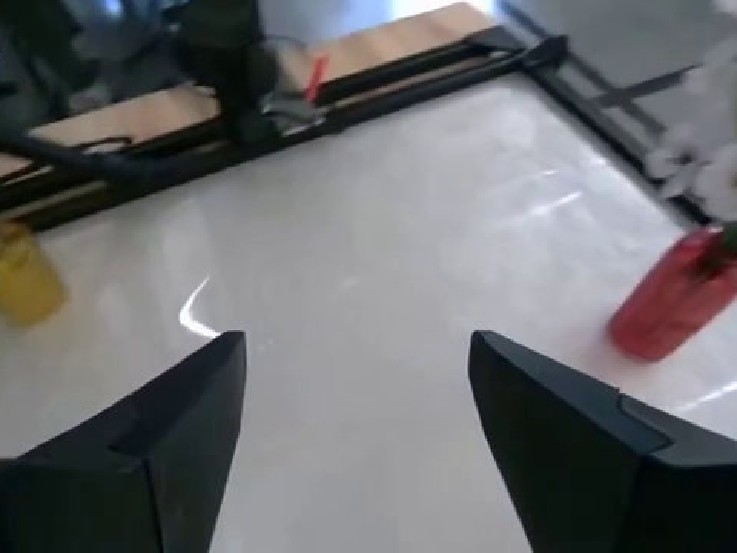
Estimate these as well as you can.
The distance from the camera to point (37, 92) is 55.9 in.
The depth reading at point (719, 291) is 14.1 in.
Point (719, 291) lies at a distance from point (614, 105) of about 75.8 in.
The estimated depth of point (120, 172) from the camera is 19.9 in.
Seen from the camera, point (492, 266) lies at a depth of 19.6 in.
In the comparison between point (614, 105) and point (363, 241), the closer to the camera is point (363, 241).
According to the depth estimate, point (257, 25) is 18.4 in from the camera.
